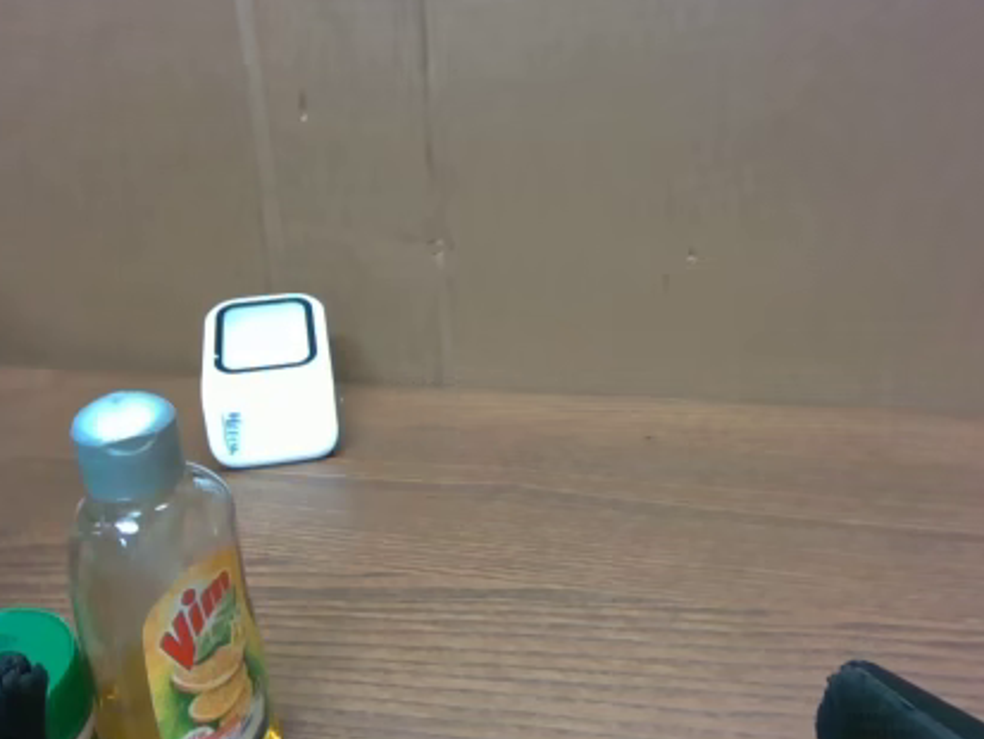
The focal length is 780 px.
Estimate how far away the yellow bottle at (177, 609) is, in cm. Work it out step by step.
Physical size: about 5.4 cm
Opposite edges: (80, 630), (245, 595)
Size in pixels = sqrt((245 - 80)^2 + (630 - 595)^2) = 169 px
Depth = focal length * physical size / size in pixels = 780 * 5.4 / 169 = 24.9 cm
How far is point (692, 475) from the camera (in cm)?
50.5
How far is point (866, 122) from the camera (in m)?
0.495
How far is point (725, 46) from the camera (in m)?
0.497
